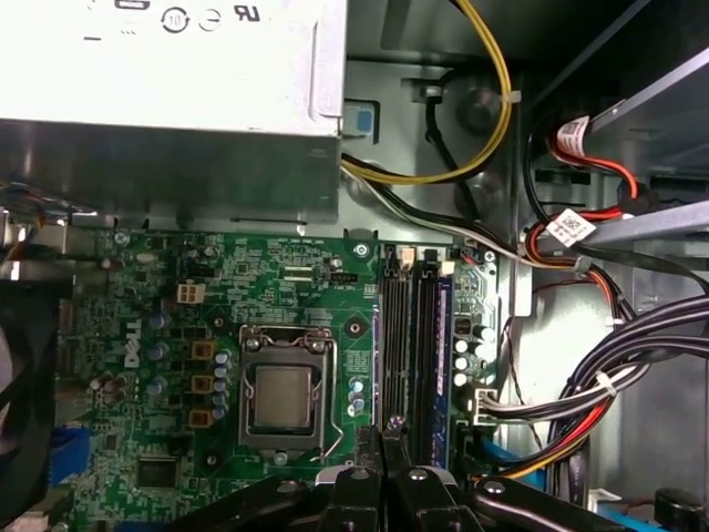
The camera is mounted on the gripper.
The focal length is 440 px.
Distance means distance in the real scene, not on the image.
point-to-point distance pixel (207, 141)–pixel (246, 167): 2.5 centimetres.
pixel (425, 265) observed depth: 23.6 centimetres.
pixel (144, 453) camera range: 23.8 centimetres.
